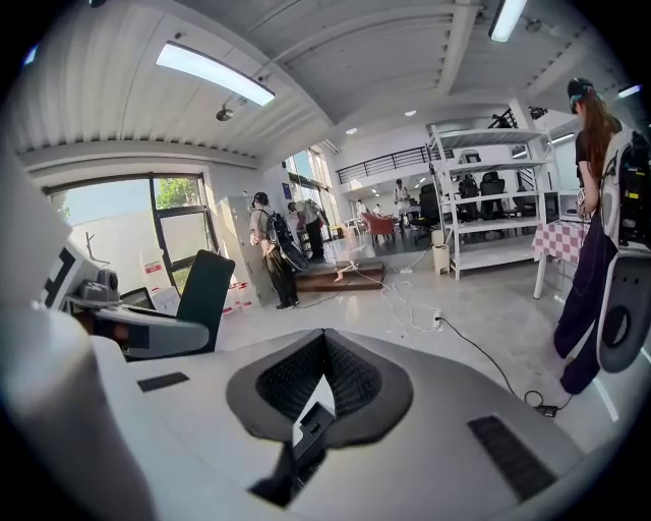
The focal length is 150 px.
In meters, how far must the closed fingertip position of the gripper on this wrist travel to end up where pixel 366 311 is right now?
1.676

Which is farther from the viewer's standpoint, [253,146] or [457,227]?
[253,146]

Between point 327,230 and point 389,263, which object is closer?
point 389,263

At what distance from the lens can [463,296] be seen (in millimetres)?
1310

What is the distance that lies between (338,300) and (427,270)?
1.478 meters

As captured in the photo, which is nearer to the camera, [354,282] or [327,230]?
[354,282]

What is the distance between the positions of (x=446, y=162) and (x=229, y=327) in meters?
3.525

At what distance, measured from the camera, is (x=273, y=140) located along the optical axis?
241.5cm

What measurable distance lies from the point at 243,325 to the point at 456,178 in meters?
3.813

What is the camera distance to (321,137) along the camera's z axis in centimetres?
229.4

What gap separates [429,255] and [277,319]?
8.165ft

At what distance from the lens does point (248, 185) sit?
2783 millimetres

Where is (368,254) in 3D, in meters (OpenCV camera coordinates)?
(0.808, -0.067, 2.884)

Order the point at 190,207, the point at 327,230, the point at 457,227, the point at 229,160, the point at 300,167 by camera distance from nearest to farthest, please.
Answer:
the point at 457,227 < the point at 190,207 < the point at 229,160 < the point at 300,167 < the point at 327,230

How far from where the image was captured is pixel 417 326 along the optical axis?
119.2cm

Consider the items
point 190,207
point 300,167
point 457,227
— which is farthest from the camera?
point 300,167

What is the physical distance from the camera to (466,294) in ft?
4.336

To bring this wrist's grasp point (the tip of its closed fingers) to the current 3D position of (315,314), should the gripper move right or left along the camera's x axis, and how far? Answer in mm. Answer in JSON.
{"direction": "left", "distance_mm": 126}

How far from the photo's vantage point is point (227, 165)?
2.345 m

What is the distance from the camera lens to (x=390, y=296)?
1.784 m

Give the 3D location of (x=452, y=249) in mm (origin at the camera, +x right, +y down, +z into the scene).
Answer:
(1949, -133, 1996)

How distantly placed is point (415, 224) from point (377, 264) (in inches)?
47.51

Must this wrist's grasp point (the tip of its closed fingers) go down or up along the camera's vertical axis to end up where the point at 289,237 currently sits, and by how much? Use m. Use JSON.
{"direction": "up", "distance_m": 0.339}

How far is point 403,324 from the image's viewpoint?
1277mm

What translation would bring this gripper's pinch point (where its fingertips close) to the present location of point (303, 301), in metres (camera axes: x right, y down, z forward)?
(-0.338, 0.597, 2.129)

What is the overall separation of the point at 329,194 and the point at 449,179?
186.79 inches

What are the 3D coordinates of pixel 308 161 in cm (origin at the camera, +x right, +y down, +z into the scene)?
(-67.4, -364.8, 518.5)
